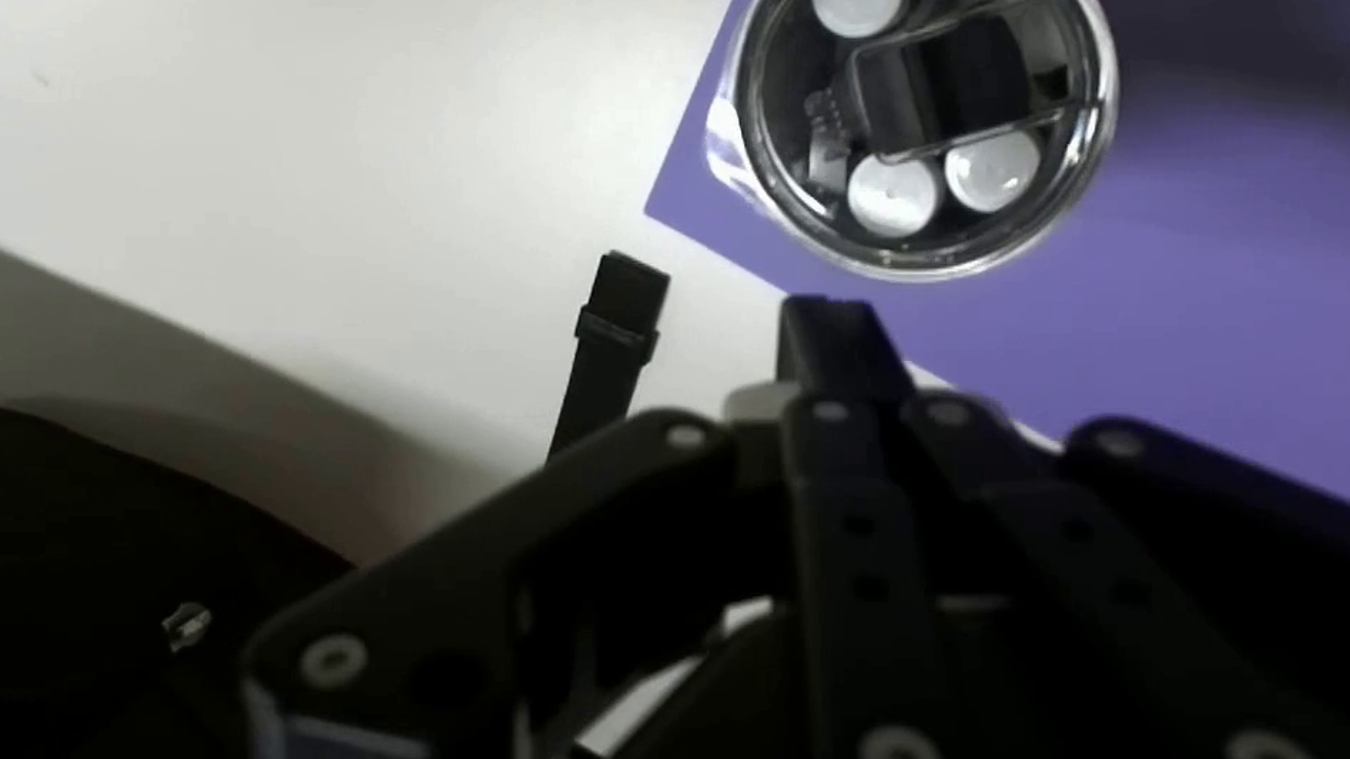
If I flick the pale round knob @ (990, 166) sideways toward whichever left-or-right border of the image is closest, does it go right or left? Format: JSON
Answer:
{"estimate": "right"}
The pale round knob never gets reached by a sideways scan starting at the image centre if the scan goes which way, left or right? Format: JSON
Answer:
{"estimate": "left"}
